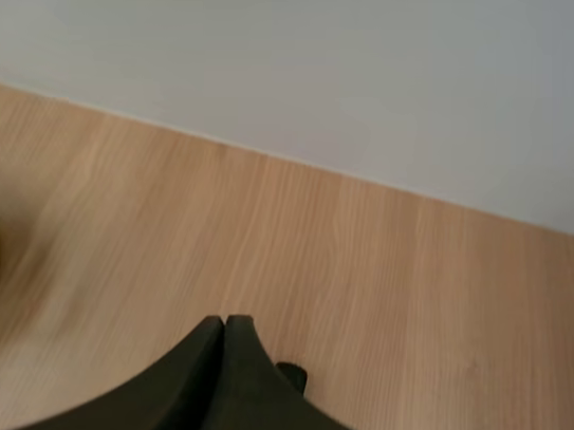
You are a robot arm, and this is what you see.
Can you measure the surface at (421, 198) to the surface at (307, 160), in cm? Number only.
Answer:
13
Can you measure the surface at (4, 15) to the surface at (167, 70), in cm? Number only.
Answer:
15
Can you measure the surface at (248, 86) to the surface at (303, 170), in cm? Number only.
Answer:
11
